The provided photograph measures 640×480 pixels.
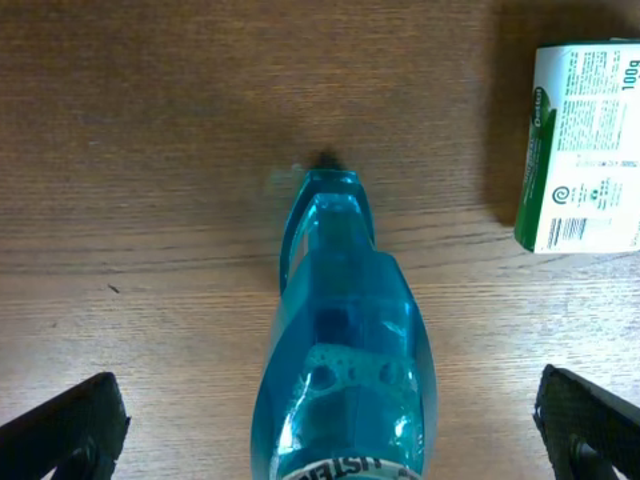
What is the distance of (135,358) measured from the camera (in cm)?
23.3

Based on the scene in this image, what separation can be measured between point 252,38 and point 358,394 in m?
0.16

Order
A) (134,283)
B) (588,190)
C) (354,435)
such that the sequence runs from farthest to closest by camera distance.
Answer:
(134,283)
(588,190)
(354,435)

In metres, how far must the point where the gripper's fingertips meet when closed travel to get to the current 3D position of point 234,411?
0.17

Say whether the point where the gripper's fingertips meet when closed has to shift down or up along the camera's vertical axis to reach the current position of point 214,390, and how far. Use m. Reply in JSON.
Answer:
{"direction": "down", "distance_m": 0.049}

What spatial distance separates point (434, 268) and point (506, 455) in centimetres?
14.0

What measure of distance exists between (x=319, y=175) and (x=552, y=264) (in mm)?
129

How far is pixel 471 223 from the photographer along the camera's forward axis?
20.9cm

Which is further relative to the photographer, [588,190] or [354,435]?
[588,190]

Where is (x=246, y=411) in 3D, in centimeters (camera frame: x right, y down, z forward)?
(-4.2, 9.7, 24.6)

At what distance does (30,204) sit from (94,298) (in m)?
0.05

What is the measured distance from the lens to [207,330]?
8.95 inches

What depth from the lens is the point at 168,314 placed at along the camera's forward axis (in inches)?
8.82

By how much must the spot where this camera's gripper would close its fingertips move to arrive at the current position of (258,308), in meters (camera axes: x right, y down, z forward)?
(-0.034, 0.001, 0.128)

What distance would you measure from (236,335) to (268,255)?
4.9 cm

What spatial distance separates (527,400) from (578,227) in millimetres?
121

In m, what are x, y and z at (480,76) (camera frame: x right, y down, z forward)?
(0.070, -0.071, 0.186)

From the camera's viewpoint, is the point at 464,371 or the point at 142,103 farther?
the point at 464,371

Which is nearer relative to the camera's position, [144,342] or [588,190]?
[588,190]

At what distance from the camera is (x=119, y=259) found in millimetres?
213

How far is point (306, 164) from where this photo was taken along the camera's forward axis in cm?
19.8

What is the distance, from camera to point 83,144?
19.4 cm

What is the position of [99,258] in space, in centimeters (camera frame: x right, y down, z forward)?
(-10.7, 0.9, 21.3)

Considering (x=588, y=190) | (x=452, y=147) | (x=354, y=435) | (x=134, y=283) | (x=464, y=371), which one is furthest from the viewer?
(x=464, y=371)

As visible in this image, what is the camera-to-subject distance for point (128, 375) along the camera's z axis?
23.7cm

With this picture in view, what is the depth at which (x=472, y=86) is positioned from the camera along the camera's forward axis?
7.37 inches

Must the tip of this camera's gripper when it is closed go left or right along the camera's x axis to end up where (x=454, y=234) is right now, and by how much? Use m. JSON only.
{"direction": "right", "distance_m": 0.063}
